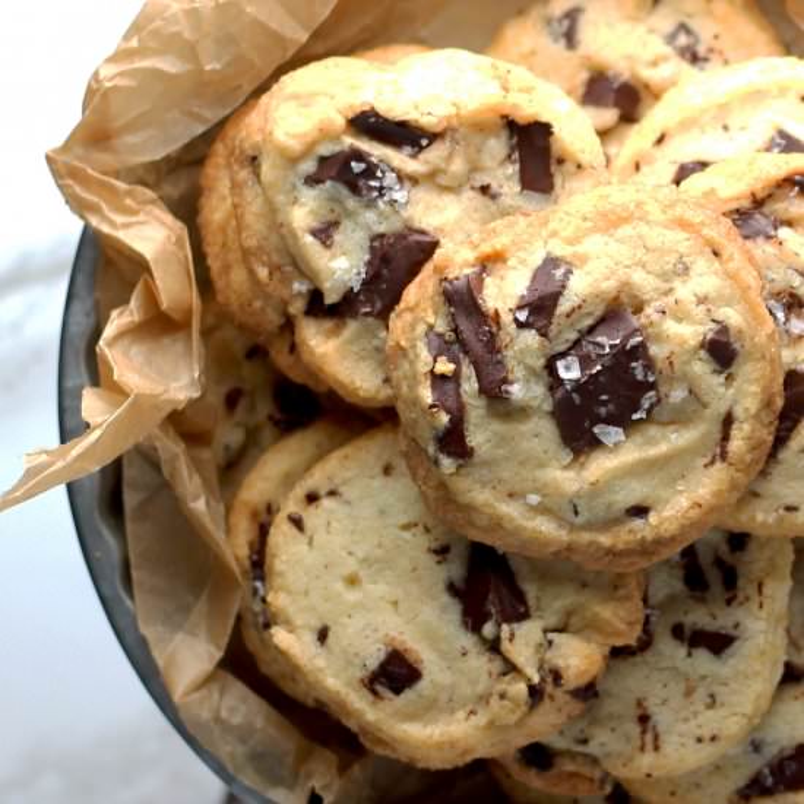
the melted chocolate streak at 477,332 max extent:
2.4 centimeters
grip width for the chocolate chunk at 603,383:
2.1 centimeters
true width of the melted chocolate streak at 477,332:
0.7 centimeters
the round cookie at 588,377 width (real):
7.2 centimeters
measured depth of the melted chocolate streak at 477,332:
40.9 centimeters
